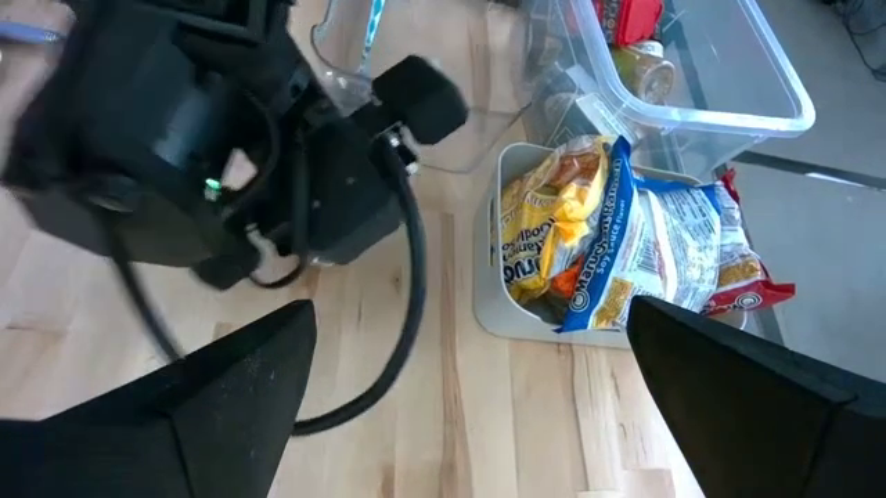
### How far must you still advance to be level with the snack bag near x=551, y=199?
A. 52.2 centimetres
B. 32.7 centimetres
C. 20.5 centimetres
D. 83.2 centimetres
C

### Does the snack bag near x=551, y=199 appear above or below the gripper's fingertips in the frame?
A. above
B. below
A

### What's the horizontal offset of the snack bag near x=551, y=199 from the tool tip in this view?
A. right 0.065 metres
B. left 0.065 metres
A

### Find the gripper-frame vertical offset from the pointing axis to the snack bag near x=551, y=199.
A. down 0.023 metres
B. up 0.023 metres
A

